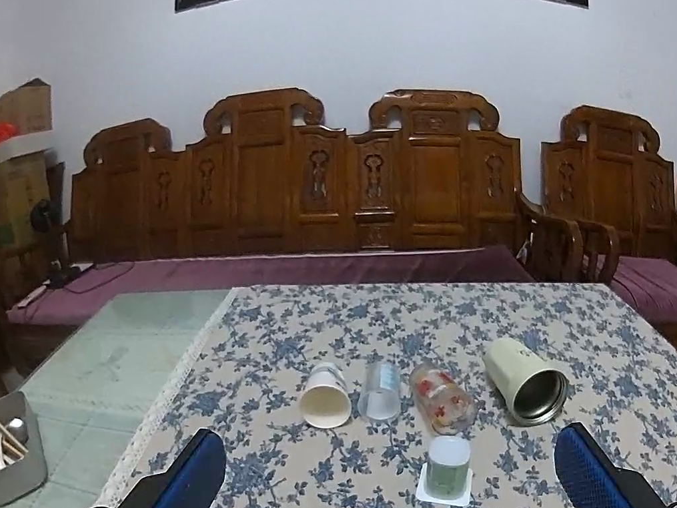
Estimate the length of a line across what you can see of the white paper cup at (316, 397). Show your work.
Actual size ≈ 6.7 cm
Edge pixels: (298, 401), (347, 391)
Size in pixels = √((347 - 298)² + (401 - 391)²) = 50 px
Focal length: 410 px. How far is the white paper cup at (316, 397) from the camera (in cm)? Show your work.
Depth = focal length · actual size / size in pixels = 410 · 6.7 / 50 = 54.9 cm
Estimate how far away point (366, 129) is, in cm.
153.8
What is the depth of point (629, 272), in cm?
135.2
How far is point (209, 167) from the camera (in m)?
1.535
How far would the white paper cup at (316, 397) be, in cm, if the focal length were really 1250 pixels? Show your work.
Depth = focal length · actual size / size in pixels = 1250 · 6.7 / 50 = 167.5 cm
